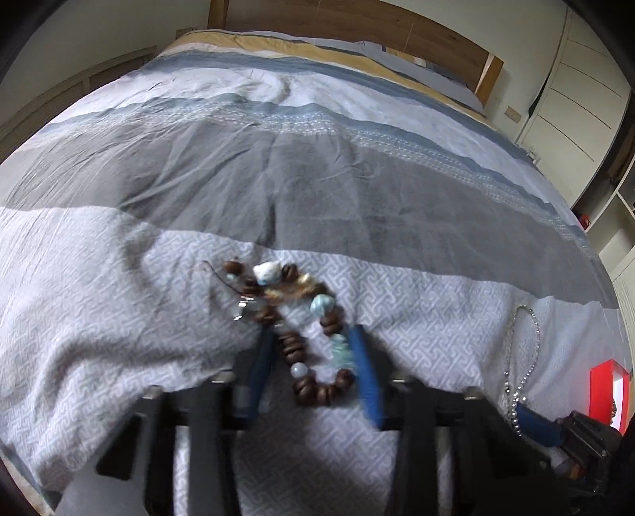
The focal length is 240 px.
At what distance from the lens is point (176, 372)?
3.26 inches

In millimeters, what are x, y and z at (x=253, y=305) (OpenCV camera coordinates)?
(-28, 18, 109)

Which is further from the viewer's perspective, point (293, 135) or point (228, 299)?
point (293, 135)

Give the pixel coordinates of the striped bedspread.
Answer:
[317,178]

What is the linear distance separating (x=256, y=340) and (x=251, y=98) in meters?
0.34

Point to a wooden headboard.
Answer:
(357, 24)

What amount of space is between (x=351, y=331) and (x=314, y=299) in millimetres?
23

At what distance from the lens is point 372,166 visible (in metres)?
0.21

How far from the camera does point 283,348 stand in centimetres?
10.1

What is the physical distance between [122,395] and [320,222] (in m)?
0.14

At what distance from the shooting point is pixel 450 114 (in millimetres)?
571

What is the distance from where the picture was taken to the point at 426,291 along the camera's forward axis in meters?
0.14

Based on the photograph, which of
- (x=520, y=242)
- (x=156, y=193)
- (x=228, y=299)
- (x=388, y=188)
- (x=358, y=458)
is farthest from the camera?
(x=520, y=242)

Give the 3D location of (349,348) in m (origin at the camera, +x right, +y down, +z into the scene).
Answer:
(0.016, 0.036, 0.105)

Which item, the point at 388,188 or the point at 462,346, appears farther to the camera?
the point at 388,188

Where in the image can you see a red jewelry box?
[607, 389]

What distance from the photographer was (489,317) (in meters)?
0.13

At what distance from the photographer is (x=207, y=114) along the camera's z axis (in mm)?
228

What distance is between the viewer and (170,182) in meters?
0.15

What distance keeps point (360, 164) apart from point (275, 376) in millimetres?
185
